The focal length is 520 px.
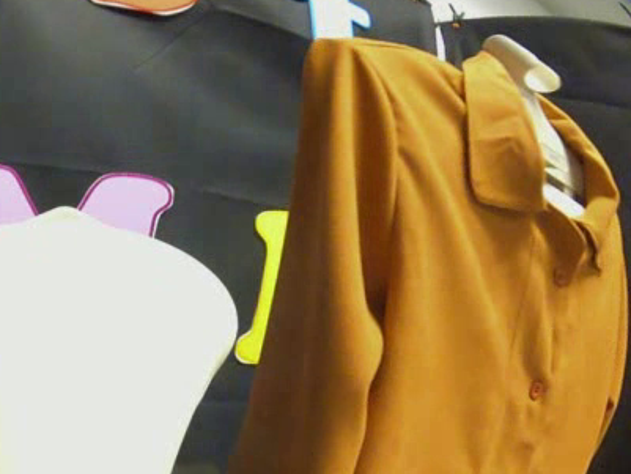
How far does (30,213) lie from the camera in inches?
25.44

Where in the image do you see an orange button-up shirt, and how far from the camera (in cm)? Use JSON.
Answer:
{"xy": [446, 351], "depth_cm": 31.0}

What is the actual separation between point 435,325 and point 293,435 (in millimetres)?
114

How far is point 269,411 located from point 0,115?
1.963ft

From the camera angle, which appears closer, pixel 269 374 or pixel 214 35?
pixel 269 374

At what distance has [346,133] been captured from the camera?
0.297 meters

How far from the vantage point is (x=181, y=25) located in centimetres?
81.9

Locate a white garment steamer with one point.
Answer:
(60, 430)

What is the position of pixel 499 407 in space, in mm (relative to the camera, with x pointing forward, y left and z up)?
(348, -146, -120)

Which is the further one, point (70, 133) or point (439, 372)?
point (70, 133)

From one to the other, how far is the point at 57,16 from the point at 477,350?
746mm

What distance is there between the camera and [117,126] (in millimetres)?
738

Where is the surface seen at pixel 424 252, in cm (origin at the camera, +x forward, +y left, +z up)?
(30.1, -6.4, -0.6)

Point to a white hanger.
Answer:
(532, 92)

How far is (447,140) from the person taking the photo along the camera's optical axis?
0.326 metres

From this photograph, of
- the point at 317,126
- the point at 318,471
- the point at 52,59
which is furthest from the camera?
the point at 52,59

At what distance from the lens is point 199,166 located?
0.832 meters

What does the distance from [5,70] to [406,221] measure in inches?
24.69

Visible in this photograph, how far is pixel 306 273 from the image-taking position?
29.5cm

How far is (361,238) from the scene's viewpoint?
0.292 metres
